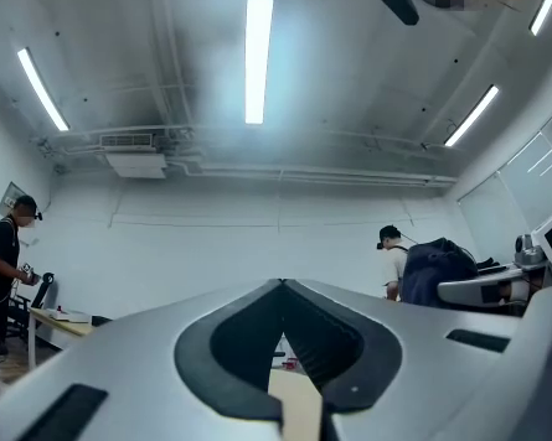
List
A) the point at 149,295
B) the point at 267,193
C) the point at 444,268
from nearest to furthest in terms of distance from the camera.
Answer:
the point at 444,268
the point at 149,295
the point at 267,193

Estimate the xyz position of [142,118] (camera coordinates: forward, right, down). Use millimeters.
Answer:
(2177, -2031, -1429)

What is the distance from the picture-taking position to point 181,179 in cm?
288.9

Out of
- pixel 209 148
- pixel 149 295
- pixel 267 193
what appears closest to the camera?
pixel 149 295

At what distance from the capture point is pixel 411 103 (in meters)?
2.443

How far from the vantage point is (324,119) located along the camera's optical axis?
2784mm

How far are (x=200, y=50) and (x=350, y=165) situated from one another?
2.968 m

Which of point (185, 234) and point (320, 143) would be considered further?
point (320, 143)

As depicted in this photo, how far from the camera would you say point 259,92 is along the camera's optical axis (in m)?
1.461

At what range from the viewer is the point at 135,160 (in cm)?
220.5

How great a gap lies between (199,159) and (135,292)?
1.981 meters

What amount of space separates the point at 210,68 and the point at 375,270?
142.86 inches

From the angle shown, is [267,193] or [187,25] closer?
[187,25]

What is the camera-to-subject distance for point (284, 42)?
5.477 feet

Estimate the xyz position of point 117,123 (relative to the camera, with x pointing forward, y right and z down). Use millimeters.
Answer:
(2146, -2502, -1382)

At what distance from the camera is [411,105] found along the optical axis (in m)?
2.498

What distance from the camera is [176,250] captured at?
2442 mm

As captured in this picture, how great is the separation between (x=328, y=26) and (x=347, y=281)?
3414mm

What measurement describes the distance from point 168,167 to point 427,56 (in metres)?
4.447

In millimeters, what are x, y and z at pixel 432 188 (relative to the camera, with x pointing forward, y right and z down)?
(3564, 3718, -617)

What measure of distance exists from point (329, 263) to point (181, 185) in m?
2.585

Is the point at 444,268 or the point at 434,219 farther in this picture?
the point at 434,219

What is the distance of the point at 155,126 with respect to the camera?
1.862m
